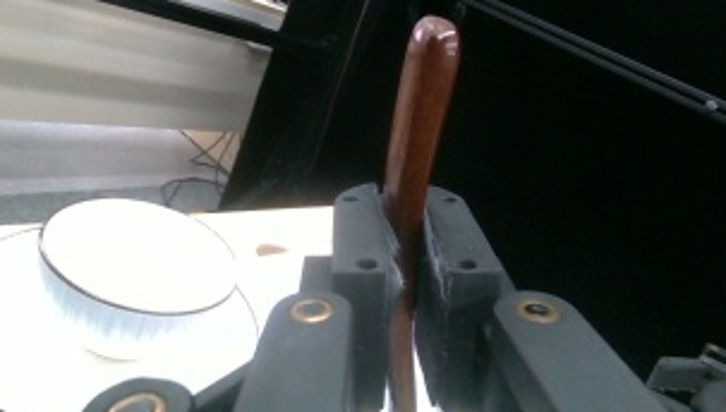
> How far does point (286,204) lie from the point of view of this shot?
about 1.85 m
> How far does point (353,140) lie from the point of view of this shot?
about 1.67 m
> How far does point (631,161) lie from the point of view of this shot?
about 1.21 m
> How far does point (614,58) lie from the point of view of this shot?
about 1.19 m
> How far does point (140,350) lie from the point of view of this shot?
about 0.28 m
> How far does point (97,140) lie from the point of view of this shot?
about 1.92 m
> Could you estimate how far point (389,61) is from the camera?
about 1.58 m
> What's the straight distance from point (286,204) over to point (353,140)?
about 0.37 m
